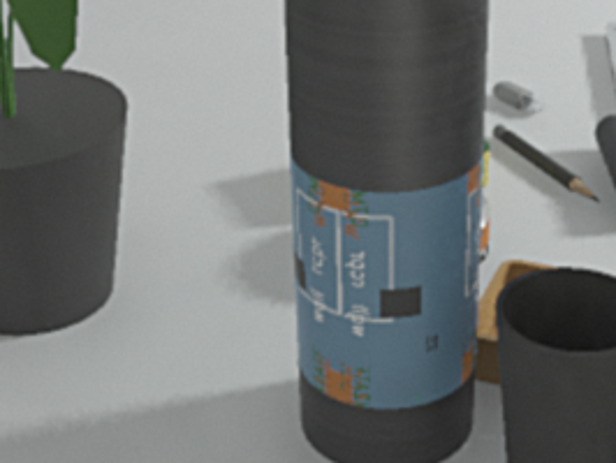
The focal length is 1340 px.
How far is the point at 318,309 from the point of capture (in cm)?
61.4

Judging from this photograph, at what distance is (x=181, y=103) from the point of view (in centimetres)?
101.0

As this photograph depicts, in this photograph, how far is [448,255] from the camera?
23.32 inches

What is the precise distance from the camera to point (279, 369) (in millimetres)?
721

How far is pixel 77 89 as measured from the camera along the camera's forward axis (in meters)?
0.76

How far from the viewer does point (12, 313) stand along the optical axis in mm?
744

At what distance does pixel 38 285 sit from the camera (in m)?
0.73

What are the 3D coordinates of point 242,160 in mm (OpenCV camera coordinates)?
(-45, -49, 927)

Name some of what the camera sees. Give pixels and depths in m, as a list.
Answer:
- pen (543,160): 0.895 m
- cup (568,392): 0.561 m

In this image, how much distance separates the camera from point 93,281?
75.7 centimetres
